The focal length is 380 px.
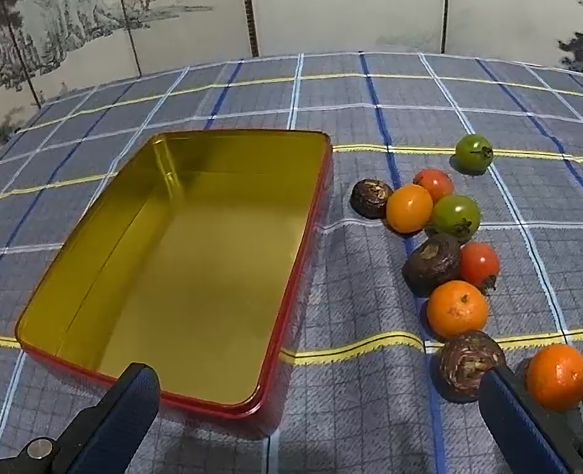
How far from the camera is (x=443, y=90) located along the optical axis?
0.48 metres

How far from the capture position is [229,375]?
22.0 centimetres

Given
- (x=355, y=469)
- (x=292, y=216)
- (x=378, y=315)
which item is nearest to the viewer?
(x=355, y=469)

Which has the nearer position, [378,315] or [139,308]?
[378,315]

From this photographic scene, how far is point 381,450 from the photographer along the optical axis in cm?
16.7

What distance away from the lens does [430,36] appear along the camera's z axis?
2.801 feet

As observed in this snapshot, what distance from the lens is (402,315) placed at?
0.22m

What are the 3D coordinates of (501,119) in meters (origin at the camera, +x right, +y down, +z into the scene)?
(0.261, -0.152, 0.410)

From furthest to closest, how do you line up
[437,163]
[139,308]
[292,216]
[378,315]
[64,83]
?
[64,83], [437,163], [292,216], [139,308], [378,315]

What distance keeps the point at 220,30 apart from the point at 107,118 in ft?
1.81

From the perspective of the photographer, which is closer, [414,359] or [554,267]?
[414,359]

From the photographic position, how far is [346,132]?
405 millimetres

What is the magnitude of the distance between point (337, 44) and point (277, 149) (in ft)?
2.38

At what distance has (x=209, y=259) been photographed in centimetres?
29.1

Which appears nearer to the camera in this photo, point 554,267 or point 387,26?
point 554,267

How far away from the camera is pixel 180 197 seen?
0.35m

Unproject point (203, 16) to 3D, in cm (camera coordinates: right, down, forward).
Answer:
(-25.3, -61.3, 91.3)

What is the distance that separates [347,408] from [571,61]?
3.488 ft

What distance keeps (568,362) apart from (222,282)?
0.23m

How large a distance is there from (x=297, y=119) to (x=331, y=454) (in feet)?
1.20

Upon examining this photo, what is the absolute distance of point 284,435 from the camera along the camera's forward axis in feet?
0.62

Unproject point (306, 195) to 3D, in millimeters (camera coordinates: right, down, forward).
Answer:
(13, -36, 331)

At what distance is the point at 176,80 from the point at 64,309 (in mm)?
480
